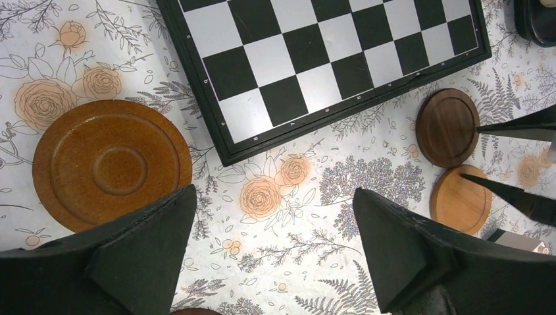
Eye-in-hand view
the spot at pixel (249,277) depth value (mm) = 266
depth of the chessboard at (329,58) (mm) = 253
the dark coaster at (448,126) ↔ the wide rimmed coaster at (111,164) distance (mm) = 340
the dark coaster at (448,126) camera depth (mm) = 318
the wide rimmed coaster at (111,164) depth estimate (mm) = 219
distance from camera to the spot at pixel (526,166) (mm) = 370
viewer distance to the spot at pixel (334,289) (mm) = 294
